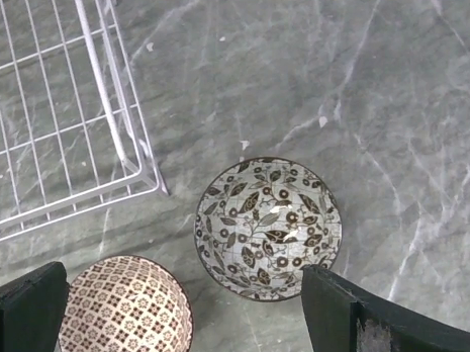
Prompt: How far past the fingertips, in the pointing direction, is the tan patterned bowl @ (126, 328), in m? Just the number.
Response: 0.06

Prompt: Determine the left-right offset of the tan patterned bowl @ (126, 328) from the fingertips. Report lengths in m.
Response: 0.06 to the left

